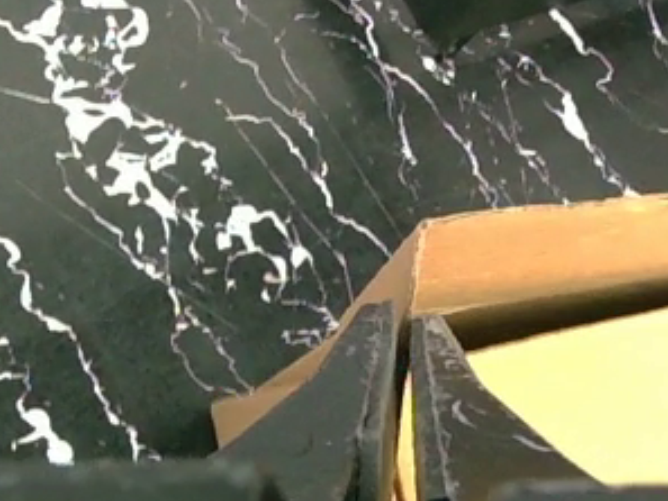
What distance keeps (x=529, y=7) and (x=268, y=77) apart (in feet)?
0.457

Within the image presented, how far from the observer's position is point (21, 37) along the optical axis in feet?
1.330

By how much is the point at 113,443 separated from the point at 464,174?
20.7cm

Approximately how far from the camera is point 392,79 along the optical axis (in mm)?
446

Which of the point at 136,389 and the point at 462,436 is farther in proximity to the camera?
the point at 136,389

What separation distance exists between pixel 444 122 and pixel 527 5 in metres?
0.073

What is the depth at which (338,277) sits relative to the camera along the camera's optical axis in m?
0.403

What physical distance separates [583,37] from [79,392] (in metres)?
0.328

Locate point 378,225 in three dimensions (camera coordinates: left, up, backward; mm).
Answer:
(-22, 12, -417)

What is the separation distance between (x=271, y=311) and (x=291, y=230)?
0.040 meters

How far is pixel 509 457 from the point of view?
3.24 inches

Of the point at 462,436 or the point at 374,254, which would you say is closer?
the point at 462,436

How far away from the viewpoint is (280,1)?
44.6cm

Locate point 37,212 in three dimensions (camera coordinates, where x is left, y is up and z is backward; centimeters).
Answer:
(12.3, 1.6, -38.0)

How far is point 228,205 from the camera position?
40.2 centimetres

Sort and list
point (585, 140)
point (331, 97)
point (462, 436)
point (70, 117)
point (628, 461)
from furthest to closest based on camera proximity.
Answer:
1. point (585, 140)
2. point (331, 97)
3. point (70, 117)
4. point (628, 461)
5. point (462, 436)

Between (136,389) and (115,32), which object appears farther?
(115,32)

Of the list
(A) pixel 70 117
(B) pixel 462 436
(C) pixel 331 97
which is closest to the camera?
(B) pixel 462 436

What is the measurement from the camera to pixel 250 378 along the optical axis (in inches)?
14.89

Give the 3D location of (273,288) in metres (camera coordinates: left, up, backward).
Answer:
(0.026, -0.017, -0.394)

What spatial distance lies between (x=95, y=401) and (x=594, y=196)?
26.4cm

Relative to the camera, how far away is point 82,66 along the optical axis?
40.8cm

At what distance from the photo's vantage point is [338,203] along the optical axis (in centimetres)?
41.6
